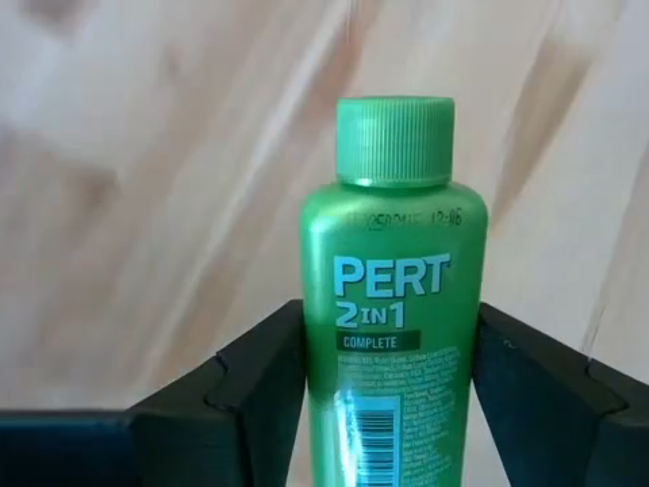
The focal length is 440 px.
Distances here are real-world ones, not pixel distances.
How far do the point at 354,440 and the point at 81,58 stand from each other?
0.529 feet

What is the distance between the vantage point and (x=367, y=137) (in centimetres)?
8.0

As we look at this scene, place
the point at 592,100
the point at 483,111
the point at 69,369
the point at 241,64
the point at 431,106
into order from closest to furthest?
the point at 431,106, the point at 69,369, the point at 241,64, the point at 483,111, the point at 592,100

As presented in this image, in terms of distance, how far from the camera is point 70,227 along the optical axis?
15.8cm

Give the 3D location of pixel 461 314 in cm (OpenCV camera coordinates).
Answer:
(2.7, 1.4, 8.5)

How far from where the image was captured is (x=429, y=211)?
7.8 centimetres

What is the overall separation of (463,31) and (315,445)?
0.200 m

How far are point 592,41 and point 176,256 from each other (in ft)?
0.807

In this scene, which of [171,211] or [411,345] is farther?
[171,211]

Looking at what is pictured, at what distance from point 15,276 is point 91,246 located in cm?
2.5

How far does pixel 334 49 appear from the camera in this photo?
0.192 meters

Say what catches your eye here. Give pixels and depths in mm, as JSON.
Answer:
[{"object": "green mini bottle", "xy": [384, 325], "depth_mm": 82}]

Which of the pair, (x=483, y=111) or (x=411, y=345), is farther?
(x=483, y=111)

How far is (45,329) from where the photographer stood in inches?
6.04

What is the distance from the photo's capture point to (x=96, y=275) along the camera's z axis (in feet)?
0.523

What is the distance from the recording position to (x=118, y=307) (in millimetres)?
161

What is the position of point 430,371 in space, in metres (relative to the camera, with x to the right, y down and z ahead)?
(0.021, 0.025, 0.085)

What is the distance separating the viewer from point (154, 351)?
163mm
